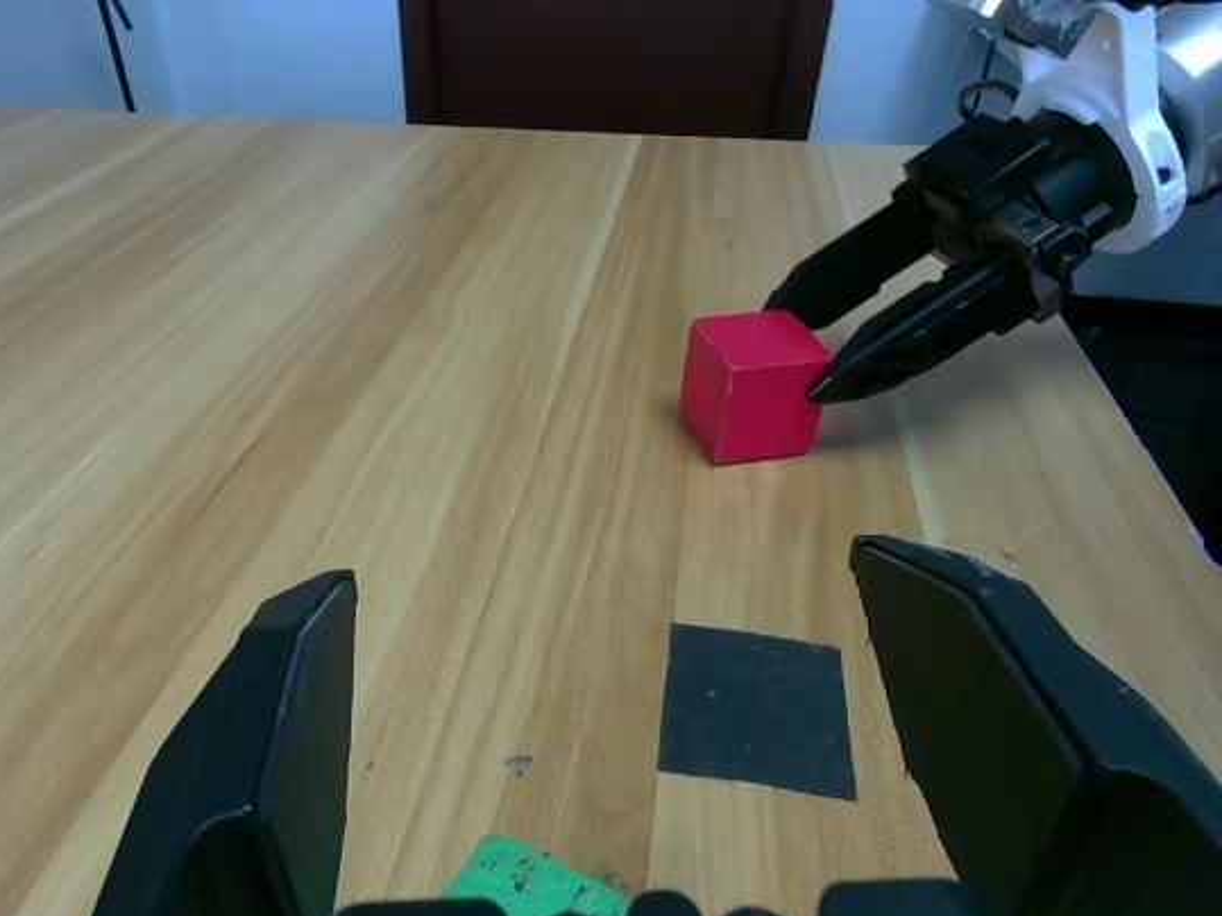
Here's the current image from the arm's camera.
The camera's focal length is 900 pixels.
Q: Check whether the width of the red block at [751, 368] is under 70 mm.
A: yes
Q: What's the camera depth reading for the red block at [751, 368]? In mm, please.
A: About 310 mm from the camera.
